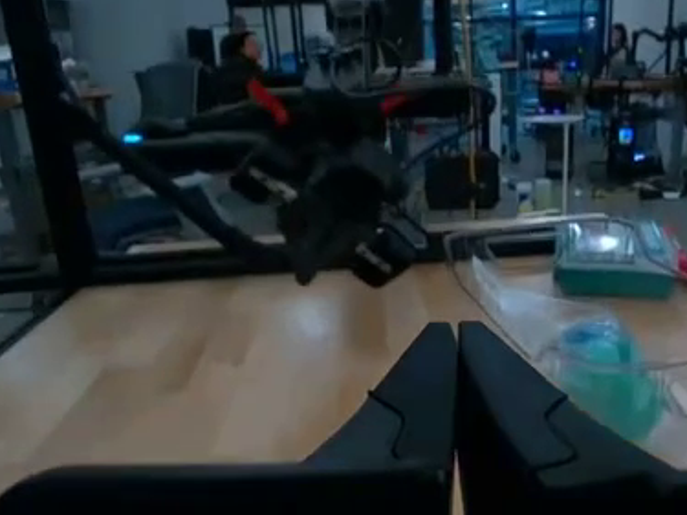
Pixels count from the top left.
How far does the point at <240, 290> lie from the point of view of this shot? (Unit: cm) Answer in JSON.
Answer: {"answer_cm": 72.7}
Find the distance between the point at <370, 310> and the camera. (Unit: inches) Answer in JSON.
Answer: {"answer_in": 24.8}
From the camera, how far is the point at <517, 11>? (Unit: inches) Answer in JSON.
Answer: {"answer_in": 176.4}
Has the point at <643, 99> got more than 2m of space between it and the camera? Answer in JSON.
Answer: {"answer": true}
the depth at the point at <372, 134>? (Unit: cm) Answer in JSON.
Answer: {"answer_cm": 59.0}
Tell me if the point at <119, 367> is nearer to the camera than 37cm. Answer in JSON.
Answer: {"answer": false}
